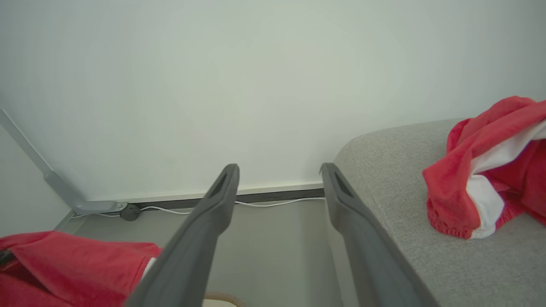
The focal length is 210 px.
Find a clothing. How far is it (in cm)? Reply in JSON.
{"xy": [486, 180], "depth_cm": 16.1}
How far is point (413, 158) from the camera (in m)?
0.276
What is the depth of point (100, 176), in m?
0.637
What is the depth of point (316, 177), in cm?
62.3
